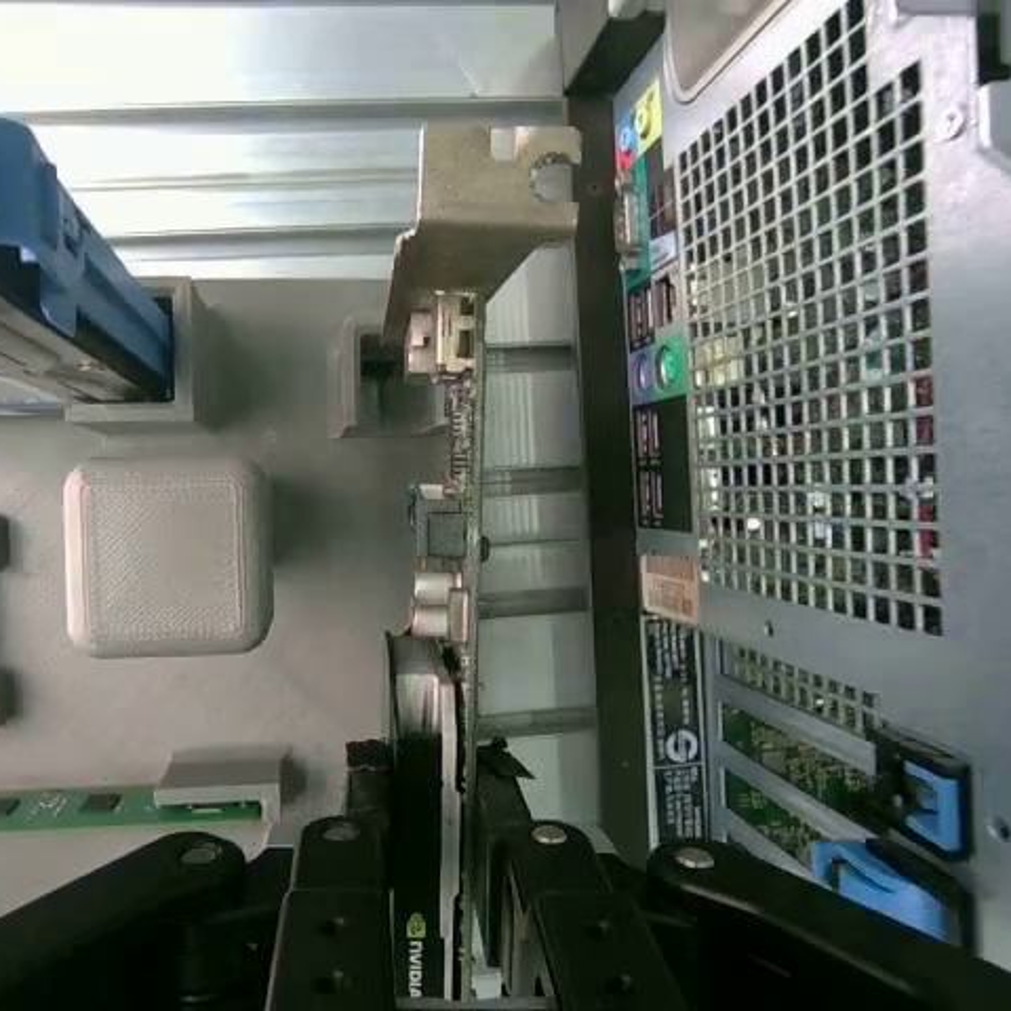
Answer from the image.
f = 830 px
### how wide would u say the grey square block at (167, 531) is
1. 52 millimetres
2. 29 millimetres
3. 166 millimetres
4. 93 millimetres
2

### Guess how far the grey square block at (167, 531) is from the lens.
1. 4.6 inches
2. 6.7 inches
1

